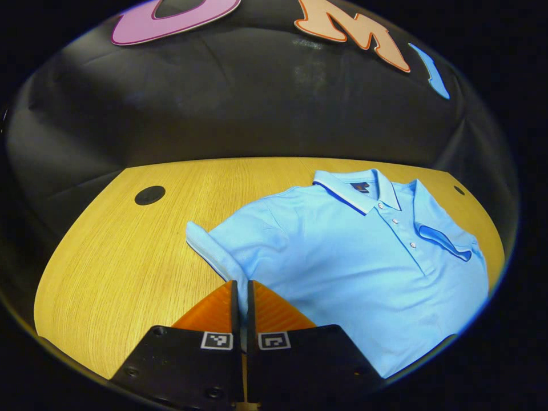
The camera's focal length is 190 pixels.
> Identify the one closer to the camera: the surface at (369, 105) or the surface at (240, 218). Reply in plain English.
From the camera's viewpoint, the closer of the surface at (369, 105) and the surface at (240, 218) is the surface at (240, 218).
> camera to the wooden table seen at (130, 251) distance pls
Reply in plain English.
The depth of the wooden table seen at (130, 251) is 144 millimetres.
> At which pixel can you see the light blue polo shirt, and how far away, in millimeters?
(353, 257), 171 millimetres
